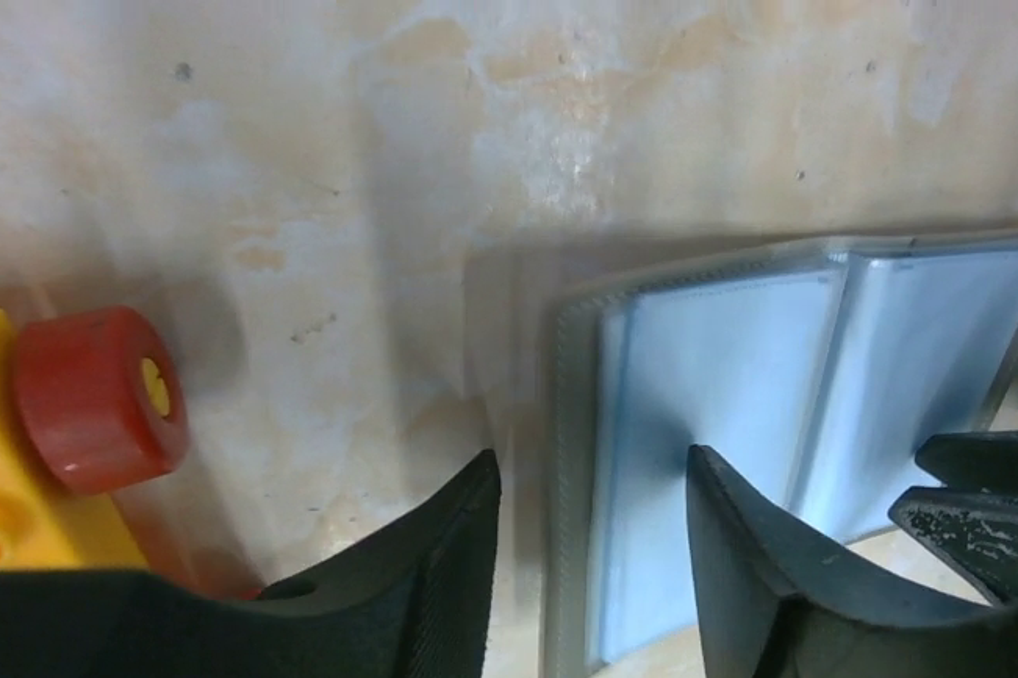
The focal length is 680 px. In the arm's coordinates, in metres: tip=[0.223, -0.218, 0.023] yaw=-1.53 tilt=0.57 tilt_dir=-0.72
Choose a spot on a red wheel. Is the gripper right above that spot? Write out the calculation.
Red wheel: at (100, 405)
Going straight down, the gripper lands at: (597, 462)
Gap right in the picture ~ -0.081 m
Gap up in the picture ~ 0.038 m
Picture right, in the arm's axes = (cos(yaw), sin(yaw)) = (cos(-1.53), sin(-1.53)) = (0.041, -0.999)
Picture up, in the arm's axes = (-sin(yaw), cos(yaw)) = (0.999, 0.041)
Move = gap right * picture right + gap up * picture up = -0.081 * (0.041, -0.999) + 0.038 * (0.999, 0.041) = (0.035, 0.082) m
Target = tip + move = (0.223, -0.218) + (0.035, 0.082) = (0.258, -0.136) m
Distance to move = sqrt(0.035**2 + 0.082**2) = 0.089 m
Lined up (within 0.02 m)? 0.089 >= 0.02, so no
